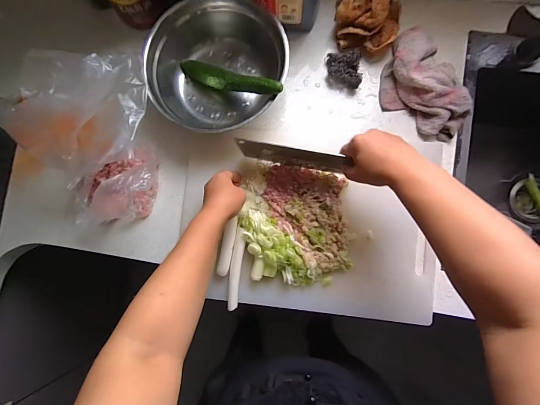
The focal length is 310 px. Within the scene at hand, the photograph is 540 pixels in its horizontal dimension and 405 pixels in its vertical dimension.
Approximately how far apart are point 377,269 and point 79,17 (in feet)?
2.743

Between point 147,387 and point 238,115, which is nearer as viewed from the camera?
point 147,387

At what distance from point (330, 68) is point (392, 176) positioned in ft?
0.977

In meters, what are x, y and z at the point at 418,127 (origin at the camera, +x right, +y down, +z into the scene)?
(0.272, -0.136, 0.597)

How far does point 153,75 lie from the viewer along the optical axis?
1.828ft

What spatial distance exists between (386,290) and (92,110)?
56.6cm

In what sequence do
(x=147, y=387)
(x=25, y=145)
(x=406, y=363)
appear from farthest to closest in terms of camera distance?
1. (x=406, y=363)
2. (x=25, y=145)
3. (x=147, y=387)

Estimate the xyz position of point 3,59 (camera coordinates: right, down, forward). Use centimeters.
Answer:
(-60.8, -32.4, 67.9)

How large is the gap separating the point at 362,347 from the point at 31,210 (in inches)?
49.63

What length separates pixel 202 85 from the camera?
0.619 meters

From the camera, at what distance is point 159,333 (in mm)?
323

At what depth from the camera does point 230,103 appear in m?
0.617

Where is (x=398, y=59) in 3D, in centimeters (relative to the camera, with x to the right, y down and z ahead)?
(22.7, -25.3, 58.2)

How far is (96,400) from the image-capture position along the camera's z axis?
252mm

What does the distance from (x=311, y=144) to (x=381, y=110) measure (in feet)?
0.474

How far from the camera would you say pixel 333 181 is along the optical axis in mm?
541

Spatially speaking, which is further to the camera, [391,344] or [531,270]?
[391,344]

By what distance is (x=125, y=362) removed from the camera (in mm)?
286

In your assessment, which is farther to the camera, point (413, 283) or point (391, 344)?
point (391, 344)

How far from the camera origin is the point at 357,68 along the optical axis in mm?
599

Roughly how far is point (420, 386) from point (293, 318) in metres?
0.535

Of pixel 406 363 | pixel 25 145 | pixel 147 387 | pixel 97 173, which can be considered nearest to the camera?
pixel 147 387

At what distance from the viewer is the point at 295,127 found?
0.604 meters
